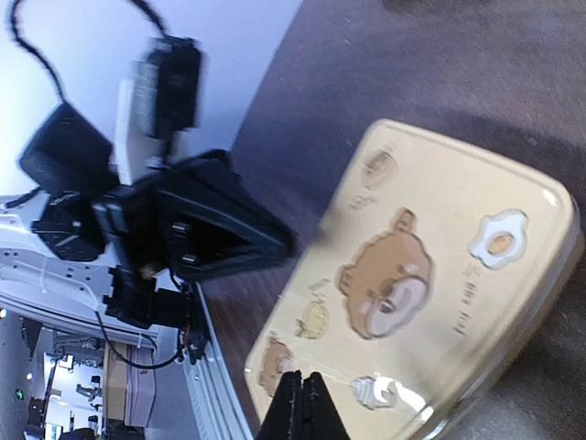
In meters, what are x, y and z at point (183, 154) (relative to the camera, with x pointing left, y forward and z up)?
(0.075, 0.194, 0.042)

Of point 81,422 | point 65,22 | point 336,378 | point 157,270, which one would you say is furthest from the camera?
point 81,422

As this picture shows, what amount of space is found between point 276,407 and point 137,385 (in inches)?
29.25

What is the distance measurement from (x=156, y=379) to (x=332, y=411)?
0.756 m

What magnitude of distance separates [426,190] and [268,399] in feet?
0.489

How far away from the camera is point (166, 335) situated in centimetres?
62.2

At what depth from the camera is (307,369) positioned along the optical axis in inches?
5.92

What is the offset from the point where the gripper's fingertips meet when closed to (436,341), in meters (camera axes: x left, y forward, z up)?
(-0.048, 0.005, 0.011)

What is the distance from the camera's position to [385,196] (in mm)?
143

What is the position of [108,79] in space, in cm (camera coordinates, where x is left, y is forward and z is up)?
(36.5, 48.2, 26.7)

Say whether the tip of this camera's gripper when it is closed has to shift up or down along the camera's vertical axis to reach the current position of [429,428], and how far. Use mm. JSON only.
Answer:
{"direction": "down", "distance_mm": 23}

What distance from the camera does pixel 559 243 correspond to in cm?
7.1

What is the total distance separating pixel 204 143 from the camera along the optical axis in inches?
23.83

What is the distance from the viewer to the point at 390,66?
0.805 feet

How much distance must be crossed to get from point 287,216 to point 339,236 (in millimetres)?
162

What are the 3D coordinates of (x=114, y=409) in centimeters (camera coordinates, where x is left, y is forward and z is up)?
(46.0, 58.5, -48.1)

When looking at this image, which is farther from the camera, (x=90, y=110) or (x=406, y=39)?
(x=90, y=110)

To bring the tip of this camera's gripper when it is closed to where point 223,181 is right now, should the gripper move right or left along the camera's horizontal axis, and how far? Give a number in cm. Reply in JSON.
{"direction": "left", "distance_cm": 4.3}

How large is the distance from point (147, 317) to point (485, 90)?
1.620ft

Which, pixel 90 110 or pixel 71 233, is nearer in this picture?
pixel 71 233

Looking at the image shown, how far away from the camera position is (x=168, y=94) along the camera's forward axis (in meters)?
0.145

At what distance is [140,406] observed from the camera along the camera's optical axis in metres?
0.604

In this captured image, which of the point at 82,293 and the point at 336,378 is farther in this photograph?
the point at 82,293

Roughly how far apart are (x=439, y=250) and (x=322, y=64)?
325 mm

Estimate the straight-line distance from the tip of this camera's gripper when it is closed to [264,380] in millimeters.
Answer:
102

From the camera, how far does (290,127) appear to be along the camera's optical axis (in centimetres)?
38.0

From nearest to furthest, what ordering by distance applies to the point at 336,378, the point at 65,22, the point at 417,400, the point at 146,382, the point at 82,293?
the point at 417,400
the point at 336,378
the point at 82,293
the point at 65,22
the point at 146,382
